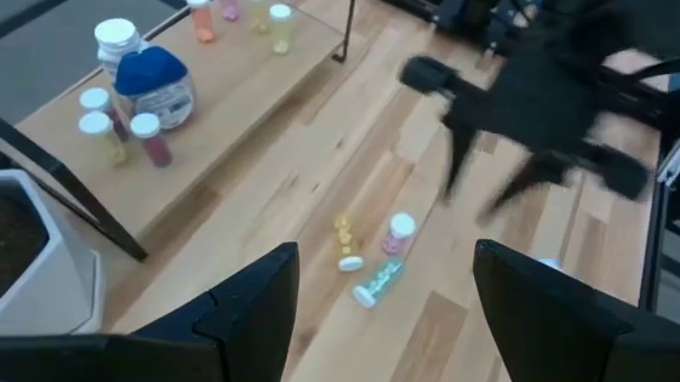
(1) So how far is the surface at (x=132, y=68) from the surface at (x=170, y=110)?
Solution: ~5.9 cm.
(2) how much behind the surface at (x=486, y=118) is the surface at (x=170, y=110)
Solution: ~16.7 cm.
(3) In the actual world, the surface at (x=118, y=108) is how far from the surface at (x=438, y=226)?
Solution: ~40.4 cm.
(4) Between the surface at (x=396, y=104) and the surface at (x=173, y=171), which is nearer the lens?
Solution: The surface at (x=173, y=171).
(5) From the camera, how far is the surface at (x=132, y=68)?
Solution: ~38.6 cm.
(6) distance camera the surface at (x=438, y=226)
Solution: ~48.9 cm.
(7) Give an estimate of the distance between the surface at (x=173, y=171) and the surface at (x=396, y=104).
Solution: ~32.5 cm.
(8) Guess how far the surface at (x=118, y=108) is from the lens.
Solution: ~45.5 cm.
